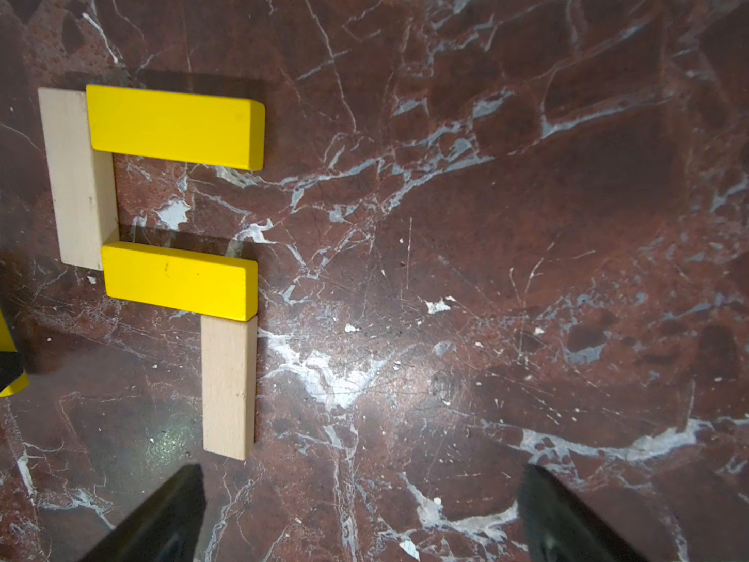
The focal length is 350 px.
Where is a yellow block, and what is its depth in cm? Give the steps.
Position in the image: (145, 122)
Edges: (88, 119), (263, 136)
Span in the image = √((263 - 88)² + (136 - 119)²) = 176 px
Actual span ≈ 9.3 cm
Depth = focal length × actual span / span in the image = 350 × 9.3 / 176 = 18.5 cm
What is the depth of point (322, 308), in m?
0.199
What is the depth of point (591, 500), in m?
0.198
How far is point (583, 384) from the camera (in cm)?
18.2
